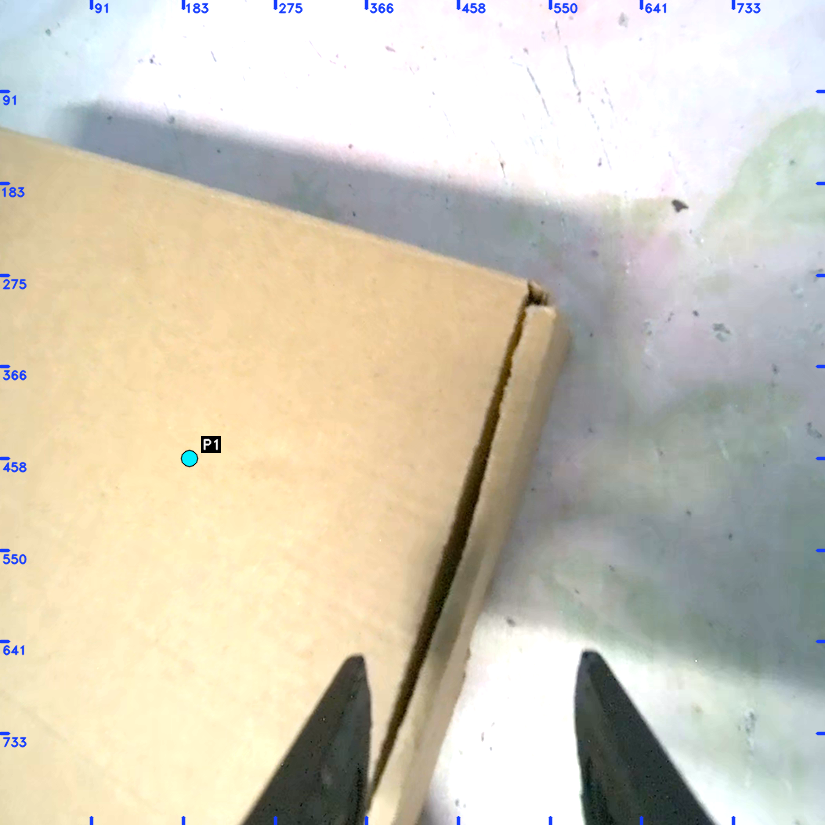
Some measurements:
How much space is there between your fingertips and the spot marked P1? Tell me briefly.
Roughly 8.5 centimetres.
